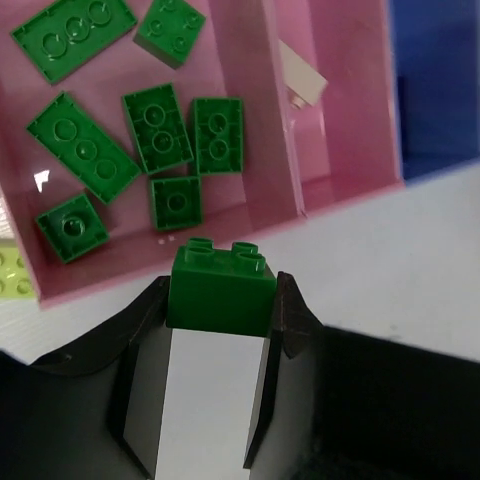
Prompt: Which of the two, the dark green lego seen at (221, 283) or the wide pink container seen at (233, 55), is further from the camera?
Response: The wide pink container

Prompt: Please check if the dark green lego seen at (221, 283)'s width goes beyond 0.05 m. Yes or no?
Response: No

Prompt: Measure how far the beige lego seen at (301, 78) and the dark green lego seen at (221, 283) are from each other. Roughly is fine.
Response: 0.19 m

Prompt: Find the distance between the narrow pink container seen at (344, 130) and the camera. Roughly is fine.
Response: 0.28 m

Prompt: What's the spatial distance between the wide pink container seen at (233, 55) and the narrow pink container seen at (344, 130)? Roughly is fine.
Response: 0.10 m

